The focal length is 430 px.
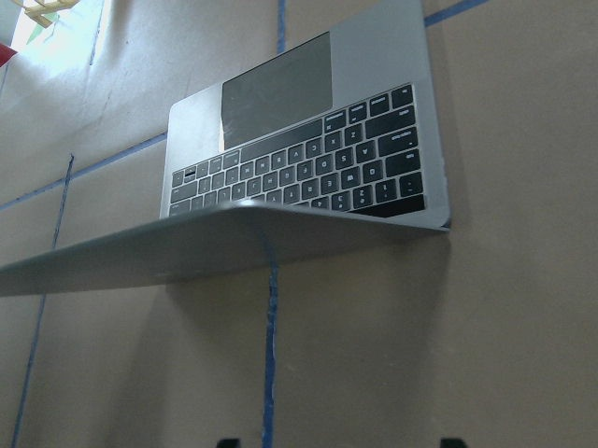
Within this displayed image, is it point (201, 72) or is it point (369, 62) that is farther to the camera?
point (201, 72)

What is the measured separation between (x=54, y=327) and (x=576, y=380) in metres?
0.563

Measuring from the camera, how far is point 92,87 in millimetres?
685

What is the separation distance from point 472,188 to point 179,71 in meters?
0.407

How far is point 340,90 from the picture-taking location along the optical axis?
372 mm

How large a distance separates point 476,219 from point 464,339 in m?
0.077

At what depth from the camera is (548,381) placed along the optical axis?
236mm

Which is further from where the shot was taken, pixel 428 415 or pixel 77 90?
pixel 77 90

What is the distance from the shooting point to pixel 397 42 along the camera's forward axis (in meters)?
0.351

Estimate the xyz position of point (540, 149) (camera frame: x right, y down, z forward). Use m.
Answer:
(0.151, -0.046, 0.271)

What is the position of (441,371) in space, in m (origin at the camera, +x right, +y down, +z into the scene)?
(0.088, 0.093, 0.269)

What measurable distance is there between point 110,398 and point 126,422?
39mm

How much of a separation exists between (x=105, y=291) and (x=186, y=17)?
369 millimetres

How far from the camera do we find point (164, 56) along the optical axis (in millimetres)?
578

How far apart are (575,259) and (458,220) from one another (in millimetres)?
71

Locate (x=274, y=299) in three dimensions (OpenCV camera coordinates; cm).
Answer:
(-2.2, 6.4, 36.0)

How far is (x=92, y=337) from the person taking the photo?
1.625ft

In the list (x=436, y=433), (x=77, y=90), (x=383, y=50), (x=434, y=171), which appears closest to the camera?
(x=436, y=433)

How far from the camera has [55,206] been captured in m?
0.642

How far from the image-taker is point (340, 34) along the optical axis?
0.391 metres

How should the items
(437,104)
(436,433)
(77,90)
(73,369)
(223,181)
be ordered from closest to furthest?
(436,433) → (437,104) → (223,181) → (73,369) → (77,90)

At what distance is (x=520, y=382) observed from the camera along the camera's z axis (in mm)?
243

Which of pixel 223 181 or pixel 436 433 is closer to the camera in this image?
pixel 436 433
